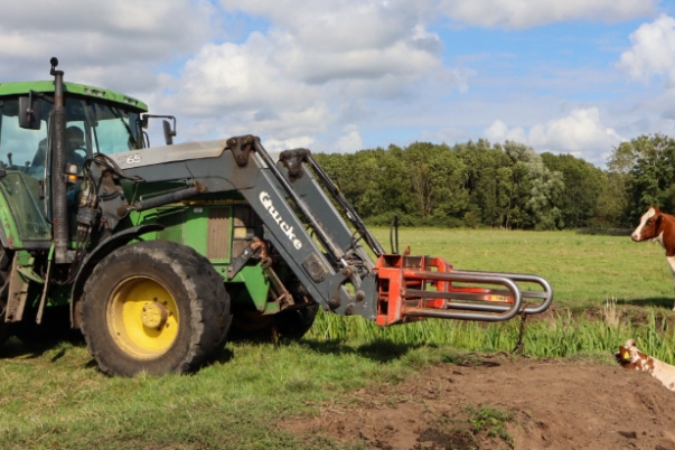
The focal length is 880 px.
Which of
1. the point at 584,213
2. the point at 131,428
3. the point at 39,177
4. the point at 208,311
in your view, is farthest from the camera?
the point at 584,213

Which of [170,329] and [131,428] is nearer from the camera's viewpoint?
[131,428]

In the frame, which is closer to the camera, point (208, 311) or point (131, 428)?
point (131, 428)

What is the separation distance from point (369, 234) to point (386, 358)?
1.24 metres

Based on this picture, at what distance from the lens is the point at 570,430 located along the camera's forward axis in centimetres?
542

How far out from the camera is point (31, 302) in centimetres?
878

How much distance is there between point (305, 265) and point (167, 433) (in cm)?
273

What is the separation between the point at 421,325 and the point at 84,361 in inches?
131

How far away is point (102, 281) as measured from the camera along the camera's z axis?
781 centimetres

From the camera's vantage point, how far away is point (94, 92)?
8978mm

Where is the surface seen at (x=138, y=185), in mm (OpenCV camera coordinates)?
(-1966, -388, 8809)

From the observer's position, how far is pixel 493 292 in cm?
726

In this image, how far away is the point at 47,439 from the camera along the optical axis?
5088 mm

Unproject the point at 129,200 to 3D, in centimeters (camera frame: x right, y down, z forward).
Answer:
(-205, -23, 880)

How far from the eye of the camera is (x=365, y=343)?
8.70m

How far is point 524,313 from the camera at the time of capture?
6967mm

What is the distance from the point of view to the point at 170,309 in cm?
788

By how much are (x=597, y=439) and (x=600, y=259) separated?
2262cm

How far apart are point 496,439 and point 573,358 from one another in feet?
8.52

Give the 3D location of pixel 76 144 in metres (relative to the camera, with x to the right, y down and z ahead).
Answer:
(-2.57, -0.78, 8.83)

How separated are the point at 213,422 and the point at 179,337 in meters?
2.24

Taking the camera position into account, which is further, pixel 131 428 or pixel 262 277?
pixel 262 277

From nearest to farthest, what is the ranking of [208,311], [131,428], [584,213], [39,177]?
[131,428], [208,311], [39,177], [584,213]
